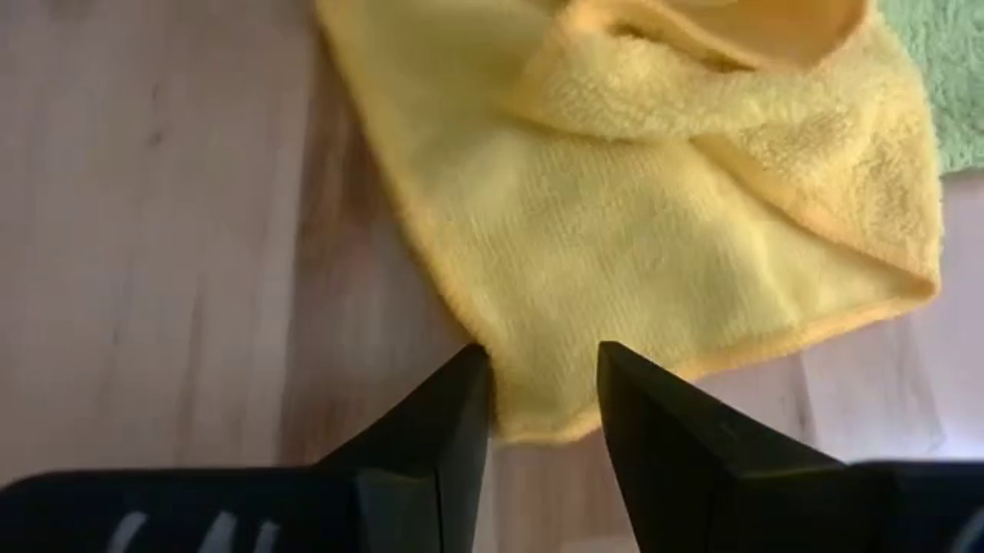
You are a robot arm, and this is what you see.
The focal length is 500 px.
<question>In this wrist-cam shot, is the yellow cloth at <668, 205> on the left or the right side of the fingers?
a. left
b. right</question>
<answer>b.</answer>
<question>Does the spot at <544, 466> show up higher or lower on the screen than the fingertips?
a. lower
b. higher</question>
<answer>a.</answer>
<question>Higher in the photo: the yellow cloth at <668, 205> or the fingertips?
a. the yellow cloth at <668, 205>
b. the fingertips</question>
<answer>a.</answer>
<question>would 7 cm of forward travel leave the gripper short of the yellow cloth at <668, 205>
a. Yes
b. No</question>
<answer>b.</answer>
